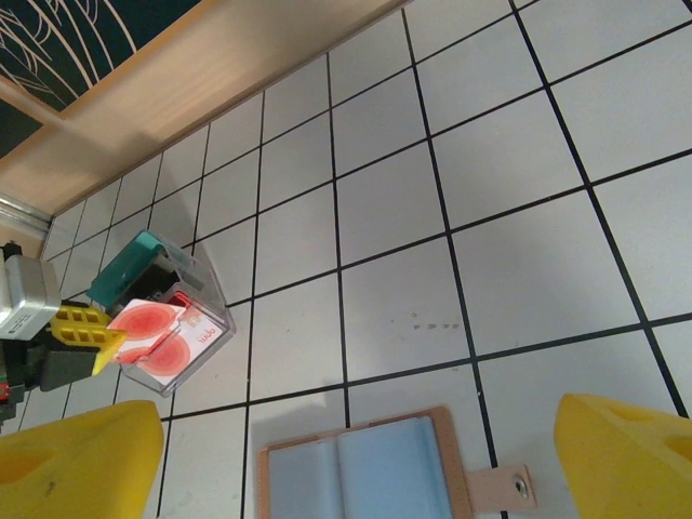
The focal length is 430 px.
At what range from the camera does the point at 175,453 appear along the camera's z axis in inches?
15.38

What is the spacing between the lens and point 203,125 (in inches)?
24.29

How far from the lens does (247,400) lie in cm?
37.1

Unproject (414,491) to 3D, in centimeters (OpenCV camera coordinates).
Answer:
(4.3, 14.1, 26.4)

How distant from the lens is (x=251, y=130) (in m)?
0.537

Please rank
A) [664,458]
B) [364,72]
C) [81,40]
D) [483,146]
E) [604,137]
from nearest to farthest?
[664,458], [604,137], [483,146], [364,72], [81,40]

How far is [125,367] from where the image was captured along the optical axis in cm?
39.7

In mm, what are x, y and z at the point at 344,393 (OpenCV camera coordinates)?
(-1, 98, 324)

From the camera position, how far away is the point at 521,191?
0.311 meters

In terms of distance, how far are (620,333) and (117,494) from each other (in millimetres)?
261

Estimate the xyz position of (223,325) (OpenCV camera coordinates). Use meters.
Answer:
(-0.116, 0.059, 0.405)

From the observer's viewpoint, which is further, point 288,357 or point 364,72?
point 364,72

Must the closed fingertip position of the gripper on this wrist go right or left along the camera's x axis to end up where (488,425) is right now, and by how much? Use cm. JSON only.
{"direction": "right", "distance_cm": 8.6}

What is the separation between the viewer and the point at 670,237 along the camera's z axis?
9.83 inches

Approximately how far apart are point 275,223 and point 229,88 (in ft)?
0.892

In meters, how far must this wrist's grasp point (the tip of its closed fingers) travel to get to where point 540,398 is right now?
0.202

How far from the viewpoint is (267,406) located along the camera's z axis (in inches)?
14.06

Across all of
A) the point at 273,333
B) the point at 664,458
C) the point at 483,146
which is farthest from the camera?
the point at 273,333

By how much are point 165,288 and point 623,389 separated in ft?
1.266

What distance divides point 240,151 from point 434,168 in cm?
27.2

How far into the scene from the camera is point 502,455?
0.252 m

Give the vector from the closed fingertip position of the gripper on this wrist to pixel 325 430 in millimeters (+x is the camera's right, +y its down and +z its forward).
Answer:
(-17, 91, 226)

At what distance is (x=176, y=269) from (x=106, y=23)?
1.119ft

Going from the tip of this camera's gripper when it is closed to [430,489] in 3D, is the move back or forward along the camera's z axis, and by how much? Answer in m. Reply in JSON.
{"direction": "forward", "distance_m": 0.167}

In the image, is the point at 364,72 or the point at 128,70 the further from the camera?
the point at 128,70

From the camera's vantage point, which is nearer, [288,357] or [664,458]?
[664,458]
